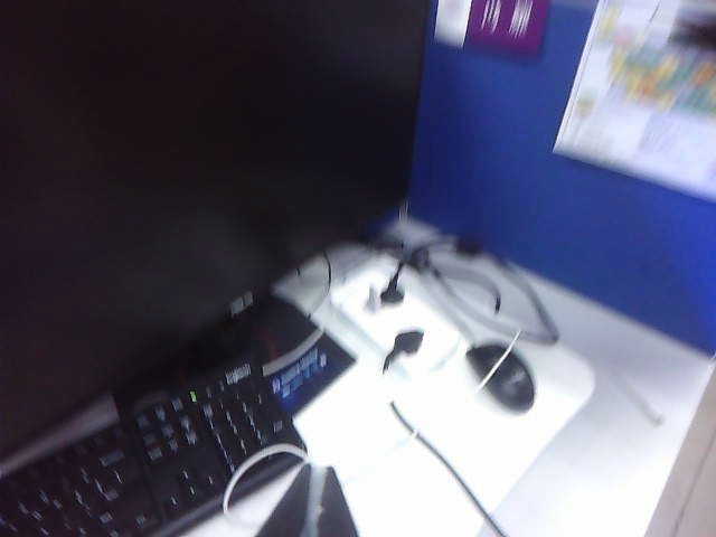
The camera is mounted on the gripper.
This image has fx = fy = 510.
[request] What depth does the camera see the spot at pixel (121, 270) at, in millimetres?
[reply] 420
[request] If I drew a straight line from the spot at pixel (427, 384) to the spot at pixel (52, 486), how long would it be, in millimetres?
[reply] 424
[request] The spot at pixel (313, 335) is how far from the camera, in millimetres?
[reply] 706
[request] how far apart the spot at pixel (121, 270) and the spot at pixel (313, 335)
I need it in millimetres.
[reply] 326
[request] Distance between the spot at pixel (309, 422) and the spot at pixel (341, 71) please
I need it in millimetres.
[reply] 395
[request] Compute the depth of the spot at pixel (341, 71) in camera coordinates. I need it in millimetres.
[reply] 504
